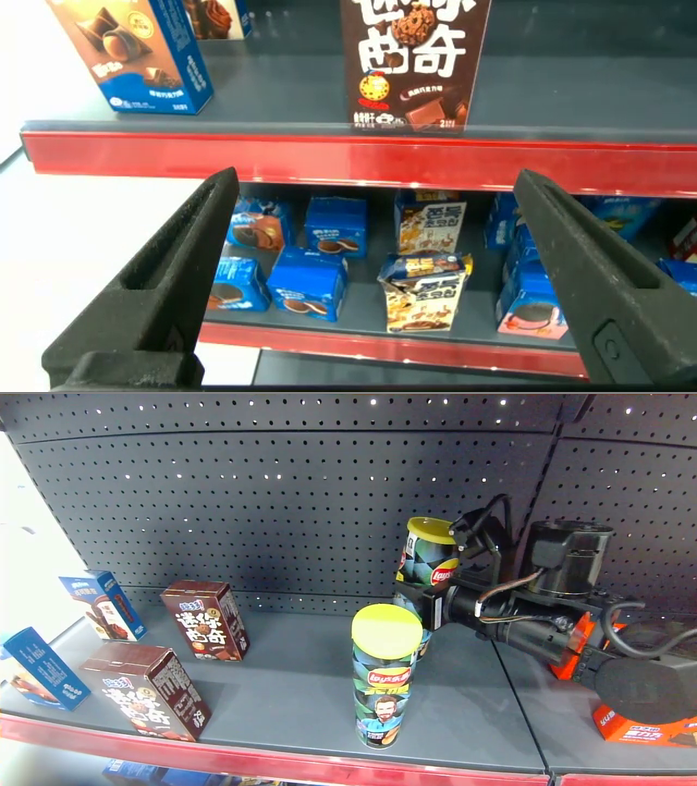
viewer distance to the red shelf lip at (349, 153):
28.4 cm.
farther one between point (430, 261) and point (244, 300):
Point (244, 300).
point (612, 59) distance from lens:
33.6 cm.
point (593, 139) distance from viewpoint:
26.3 cm.
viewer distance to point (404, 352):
56.3 cm.
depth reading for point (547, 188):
11.2 cm.
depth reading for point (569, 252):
9.4 cm.
